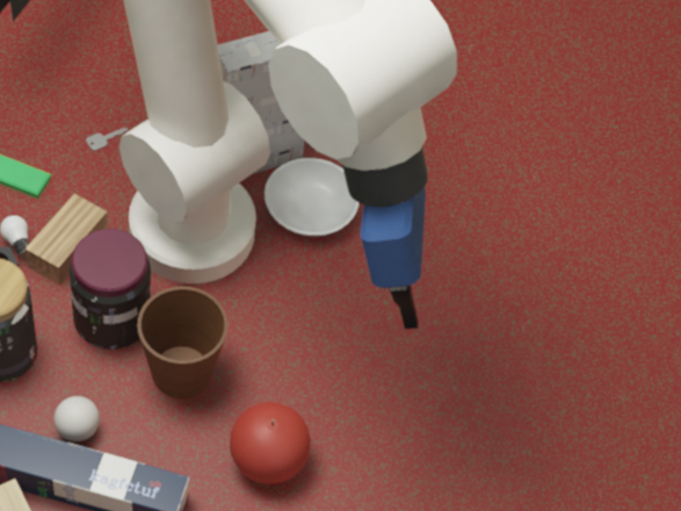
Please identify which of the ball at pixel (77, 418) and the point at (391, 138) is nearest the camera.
point at (391, 138)
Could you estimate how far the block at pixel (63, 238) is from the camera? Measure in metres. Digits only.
1.55
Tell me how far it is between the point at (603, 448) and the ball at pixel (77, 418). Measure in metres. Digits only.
0.52
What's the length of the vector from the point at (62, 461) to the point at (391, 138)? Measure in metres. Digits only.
0.46
